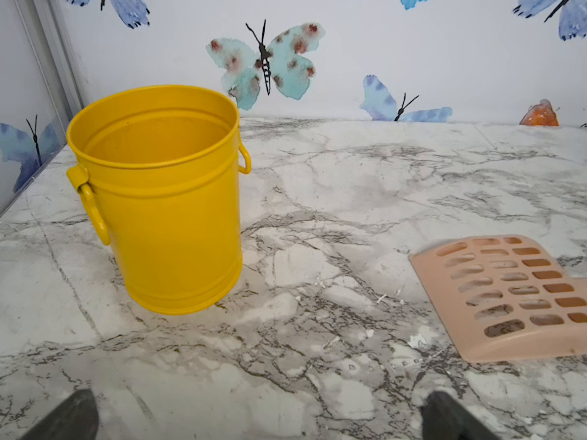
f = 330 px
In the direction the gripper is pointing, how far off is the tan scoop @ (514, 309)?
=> 10.2 centimeters.
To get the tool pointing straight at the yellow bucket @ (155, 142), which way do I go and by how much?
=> Left 7.2 centimeters and up 2.4 centimeters.
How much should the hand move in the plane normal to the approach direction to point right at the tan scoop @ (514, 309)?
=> Right 16.5 centimeters and down 5.9 centimeters.
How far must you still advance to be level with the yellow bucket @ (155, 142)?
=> 17.0 centimeters.
